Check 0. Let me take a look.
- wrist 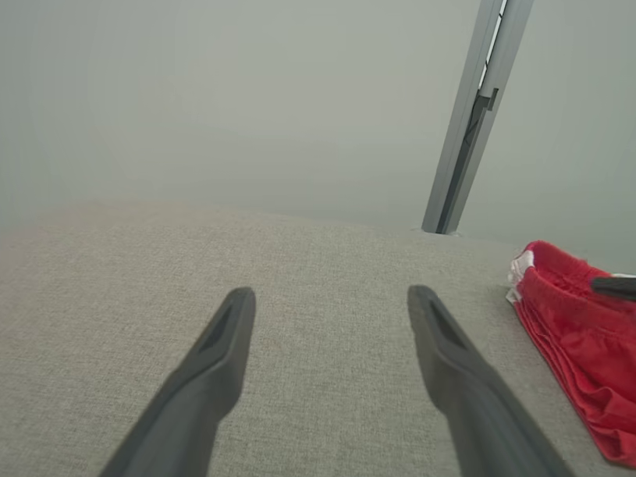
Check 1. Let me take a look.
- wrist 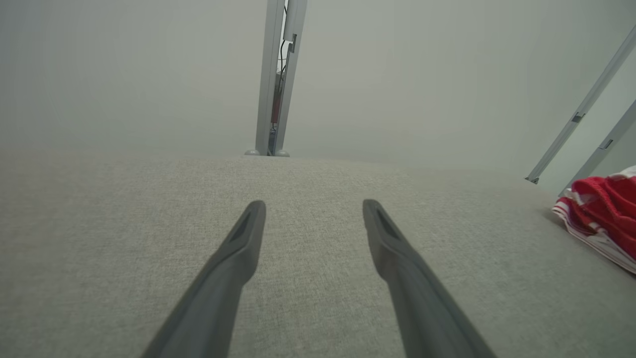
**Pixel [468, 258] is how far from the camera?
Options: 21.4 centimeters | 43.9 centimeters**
21.4 centimeters

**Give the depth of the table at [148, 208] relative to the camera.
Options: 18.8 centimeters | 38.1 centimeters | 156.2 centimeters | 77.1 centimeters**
18.8 centimeters

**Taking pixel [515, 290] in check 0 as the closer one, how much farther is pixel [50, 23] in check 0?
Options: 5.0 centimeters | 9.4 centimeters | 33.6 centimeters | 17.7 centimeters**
33.6 centimeters

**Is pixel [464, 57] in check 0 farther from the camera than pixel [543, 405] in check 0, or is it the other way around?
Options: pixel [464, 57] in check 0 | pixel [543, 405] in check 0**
pixel [464, 57] in check 0

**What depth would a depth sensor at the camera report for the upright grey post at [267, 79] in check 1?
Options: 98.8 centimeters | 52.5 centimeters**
52.5 centimeters

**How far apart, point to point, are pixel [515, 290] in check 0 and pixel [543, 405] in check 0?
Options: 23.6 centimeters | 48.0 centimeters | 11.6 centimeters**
11.6 centimeters

